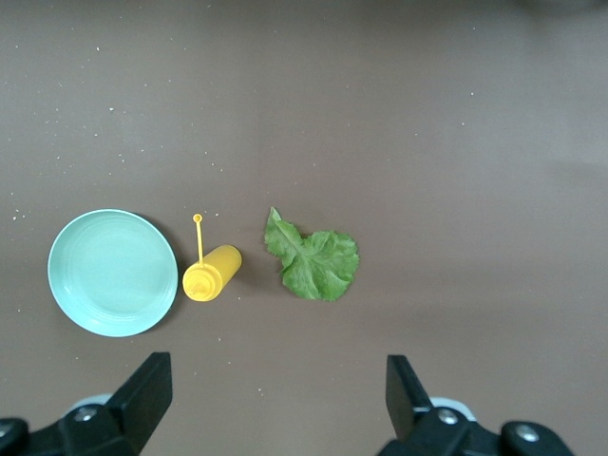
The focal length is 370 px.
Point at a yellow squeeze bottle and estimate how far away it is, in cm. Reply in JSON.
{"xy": [207, 275], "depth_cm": 42.8}
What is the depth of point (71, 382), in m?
0.602
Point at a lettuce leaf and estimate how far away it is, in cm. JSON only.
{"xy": [319, 261], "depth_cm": 56.8}
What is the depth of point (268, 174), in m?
0.562
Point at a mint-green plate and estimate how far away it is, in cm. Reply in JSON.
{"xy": [112, 266], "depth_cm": 57.2}
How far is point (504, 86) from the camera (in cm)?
54.7
